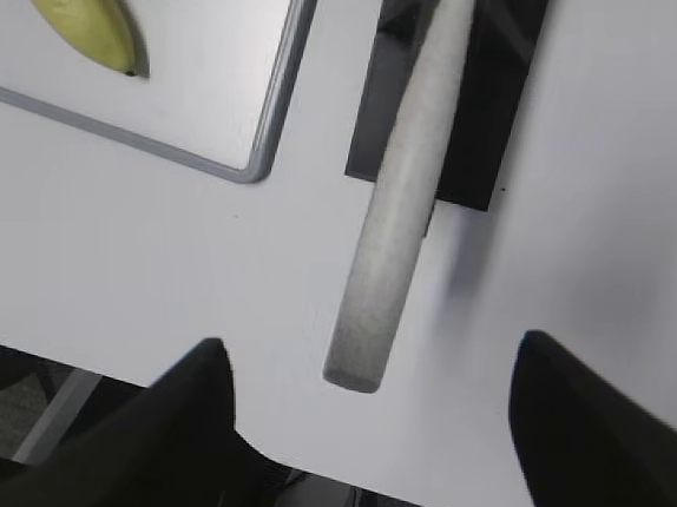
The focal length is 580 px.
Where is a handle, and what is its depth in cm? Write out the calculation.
Pixel: (402, 203)
Endpoints: (376, 184), (433, 200)
Apparent size = sqrt((433 - 376)^2 + (200 - 184)^2) = 59 px
Real size: about 1.7 cm
Distance = focal length * real size / apparent size = 580 * 1.7 / 59 = 16.7 cm
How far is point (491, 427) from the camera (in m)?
0.338
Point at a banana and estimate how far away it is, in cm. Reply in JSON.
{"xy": [92, 24], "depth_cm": 27.3}
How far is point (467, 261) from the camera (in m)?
0.315
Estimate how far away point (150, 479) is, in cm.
8.0
